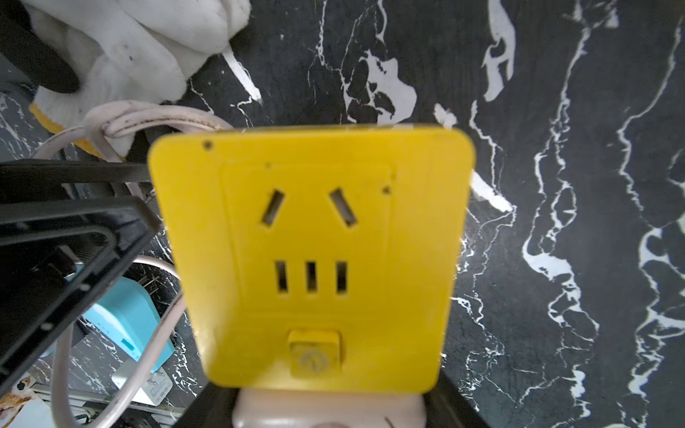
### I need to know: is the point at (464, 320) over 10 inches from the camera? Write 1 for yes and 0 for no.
0

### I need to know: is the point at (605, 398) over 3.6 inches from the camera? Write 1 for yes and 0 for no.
1

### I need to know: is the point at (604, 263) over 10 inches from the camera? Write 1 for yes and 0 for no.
0

